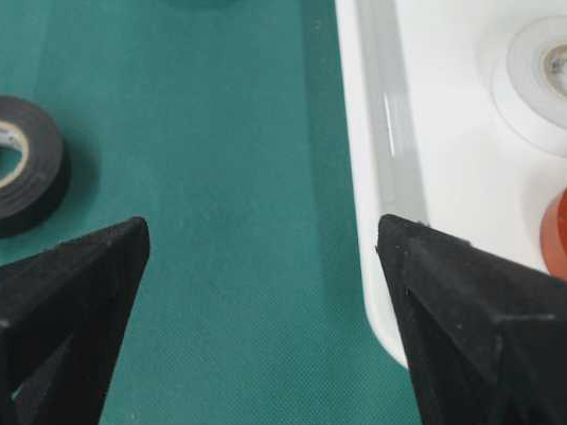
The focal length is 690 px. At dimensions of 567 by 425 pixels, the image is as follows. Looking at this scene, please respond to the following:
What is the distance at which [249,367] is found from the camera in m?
0.28

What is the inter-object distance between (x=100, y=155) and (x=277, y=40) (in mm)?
111

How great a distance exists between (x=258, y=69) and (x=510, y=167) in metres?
0.13

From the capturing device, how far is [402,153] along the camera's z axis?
13.06 inches

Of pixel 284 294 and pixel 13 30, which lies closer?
pixel 284 294

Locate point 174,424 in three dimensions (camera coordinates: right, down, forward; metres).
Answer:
(-0.043, 0.083, 0.270)

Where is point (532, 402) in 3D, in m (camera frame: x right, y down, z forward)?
(0.029, 0.022, 0.080)

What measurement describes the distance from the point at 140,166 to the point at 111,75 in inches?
2.21

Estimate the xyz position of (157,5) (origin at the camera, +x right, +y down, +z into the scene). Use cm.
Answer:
(-6.8, -11.1, 36.9)

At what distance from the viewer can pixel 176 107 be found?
0.34m

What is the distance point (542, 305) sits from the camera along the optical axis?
0.310ft

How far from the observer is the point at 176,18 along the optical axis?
0.37 m

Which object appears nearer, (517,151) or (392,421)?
(392,421)

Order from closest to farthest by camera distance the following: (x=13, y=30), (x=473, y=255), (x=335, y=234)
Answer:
(x=473, y=255), (x=335, y=234), (x=13, y=30)

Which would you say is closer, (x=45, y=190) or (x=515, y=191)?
(x=45, y=190)

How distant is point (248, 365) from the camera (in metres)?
0.28

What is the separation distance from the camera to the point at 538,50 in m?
0.34

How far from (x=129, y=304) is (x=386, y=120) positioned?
0.22 meters

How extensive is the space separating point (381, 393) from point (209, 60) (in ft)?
0.61

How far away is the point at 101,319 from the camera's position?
13.1 centimetres

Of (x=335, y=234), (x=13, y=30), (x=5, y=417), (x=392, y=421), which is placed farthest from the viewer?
(x=13, y=30)

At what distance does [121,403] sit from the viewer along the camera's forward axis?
27.2cm

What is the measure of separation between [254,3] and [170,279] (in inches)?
6.48
